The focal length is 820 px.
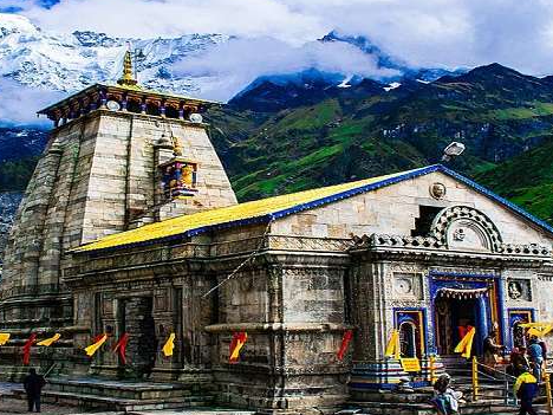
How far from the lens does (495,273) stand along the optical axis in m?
27.4

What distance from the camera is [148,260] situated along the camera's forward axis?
28.2 m

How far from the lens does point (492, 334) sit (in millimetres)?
27032

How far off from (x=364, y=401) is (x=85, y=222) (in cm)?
1615

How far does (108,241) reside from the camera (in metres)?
32.8

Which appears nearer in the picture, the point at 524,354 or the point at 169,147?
the point at 524,354

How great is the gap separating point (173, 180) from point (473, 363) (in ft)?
55.8

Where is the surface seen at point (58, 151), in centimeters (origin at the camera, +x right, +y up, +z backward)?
(-1042, 265, -3922)

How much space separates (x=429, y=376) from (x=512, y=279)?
17.6 feet

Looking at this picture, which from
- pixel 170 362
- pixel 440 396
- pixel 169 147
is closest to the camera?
pixel 440 396

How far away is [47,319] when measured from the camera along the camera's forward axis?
35.6 meters

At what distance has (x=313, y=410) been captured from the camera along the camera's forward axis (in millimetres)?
23547

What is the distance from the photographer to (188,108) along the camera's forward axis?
41.0 meters

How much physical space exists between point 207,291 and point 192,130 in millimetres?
15562

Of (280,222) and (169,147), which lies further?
(169,147)

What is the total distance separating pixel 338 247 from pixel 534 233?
28.6ft

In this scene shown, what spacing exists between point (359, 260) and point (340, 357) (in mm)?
2965

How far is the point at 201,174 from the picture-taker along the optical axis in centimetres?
3904

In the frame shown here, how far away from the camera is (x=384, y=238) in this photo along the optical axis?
2463cm

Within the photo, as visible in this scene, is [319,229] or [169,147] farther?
[169,147]

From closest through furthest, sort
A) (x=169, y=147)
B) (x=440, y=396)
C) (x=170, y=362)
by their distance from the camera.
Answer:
(x=440, y=396), (x=170, y=362), (x=169, y=147)

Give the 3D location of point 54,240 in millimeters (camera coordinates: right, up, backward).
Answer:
(-9735, -1454, -36059)

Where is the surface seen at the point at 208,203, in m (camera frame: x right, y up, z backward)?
(-3.17, 0.17, -38.36)
